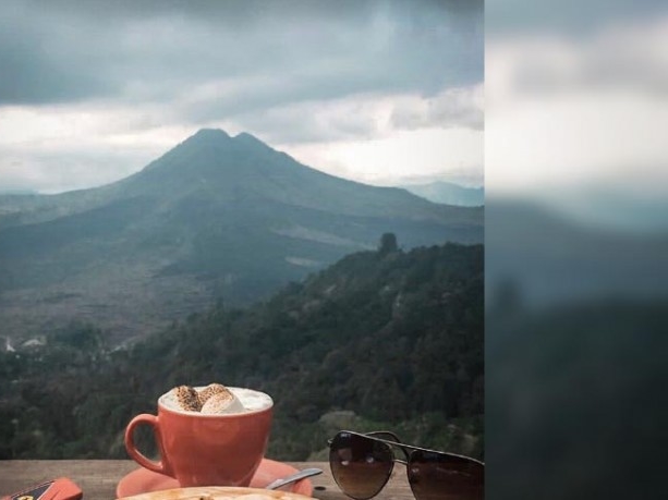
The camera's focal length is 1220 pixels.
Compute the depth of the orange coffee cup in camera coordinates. Somewhere near 101.5 cm.
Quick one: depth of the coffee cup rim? About 101.4 cm.
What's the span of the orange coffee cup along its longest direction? It's 11.8 cm long.
